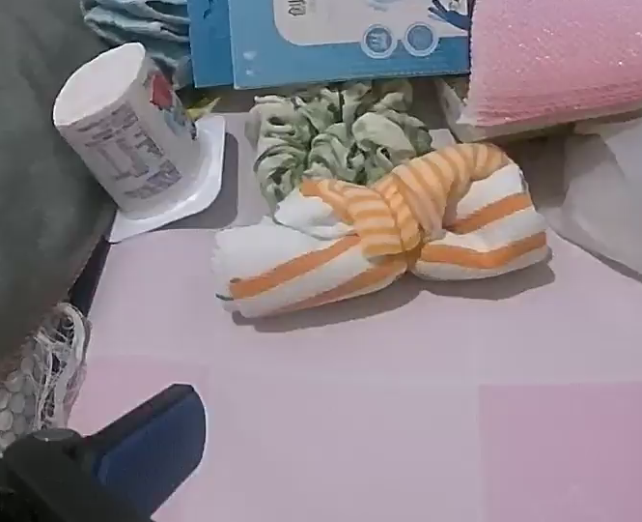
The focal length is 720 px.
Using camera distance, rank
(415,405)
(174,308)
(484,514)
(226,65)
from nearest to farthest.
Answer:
(484,514) < (415,405) < (174,308) < (226,65)

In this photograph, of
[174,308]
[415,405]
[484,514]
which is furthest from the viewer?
[174,308]

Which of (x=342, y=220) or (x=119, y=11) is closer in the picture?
(x=342, y=220)

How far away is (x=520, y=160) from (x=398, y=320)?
3.75 inches

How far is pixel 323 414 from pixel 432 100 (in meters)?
0.18

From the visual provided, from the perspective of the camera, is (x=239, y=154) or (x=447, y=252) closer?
(x=447, y=252)

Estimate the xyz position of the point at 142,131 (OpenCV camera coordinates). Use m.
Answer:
(-0.075, -0.052, 0.289)

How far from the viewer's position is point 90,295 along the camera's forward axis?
0.30 m

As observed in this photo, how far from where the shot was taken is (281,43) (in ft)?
1.06

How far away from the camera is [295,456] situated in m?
0.25

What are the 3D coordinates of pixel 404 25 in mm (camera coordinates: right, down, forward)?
(37, -108, 317)

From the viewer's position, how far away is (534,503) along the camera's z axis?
23.2 cm

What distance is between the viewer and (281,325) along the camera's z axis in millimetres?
287

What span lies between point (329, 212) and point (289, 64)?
0.289 ft

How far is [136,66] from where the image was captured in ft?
0.93

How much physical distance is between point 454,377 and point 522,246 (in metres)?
0.06

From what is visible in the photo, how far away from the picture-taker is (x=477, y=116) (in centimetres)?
27.7

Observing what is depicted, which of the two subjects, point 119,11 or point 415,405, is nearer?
point 415,405

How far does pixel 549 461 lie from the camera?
0.790 feet

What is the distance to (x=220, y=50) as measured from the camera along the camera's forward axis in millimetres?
338

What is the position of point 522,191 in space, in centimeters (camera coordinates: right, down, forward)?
(7.6, -2.6, 26.5)

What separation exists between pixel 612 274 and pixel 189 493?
0.19 metres

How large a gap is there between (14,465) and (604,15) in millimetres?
275
